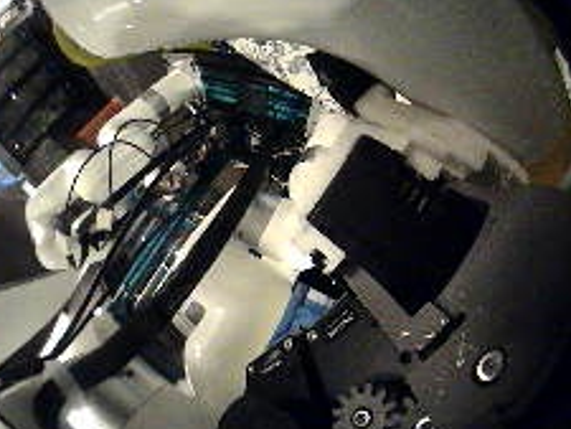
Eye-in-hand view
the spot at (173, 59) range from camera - 38.0 cm
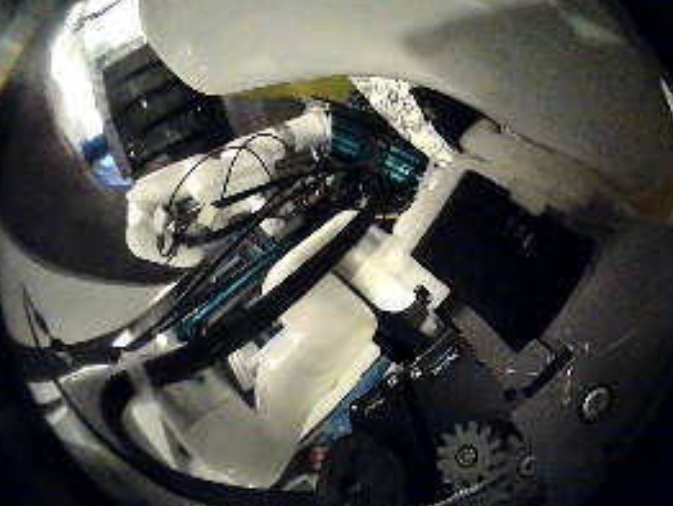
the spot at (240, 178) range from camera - 40.8 cm
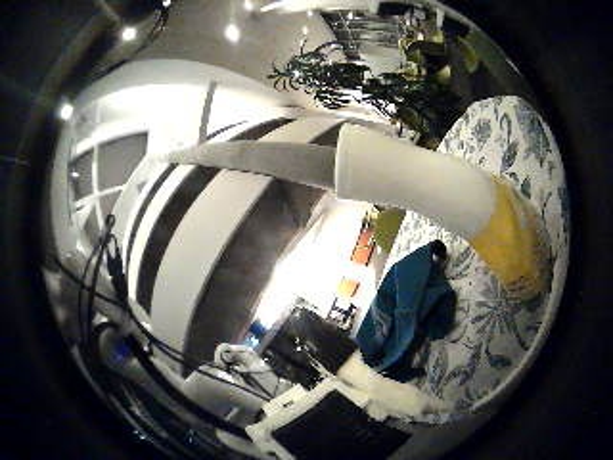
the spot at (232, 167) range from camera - 242.3 cm
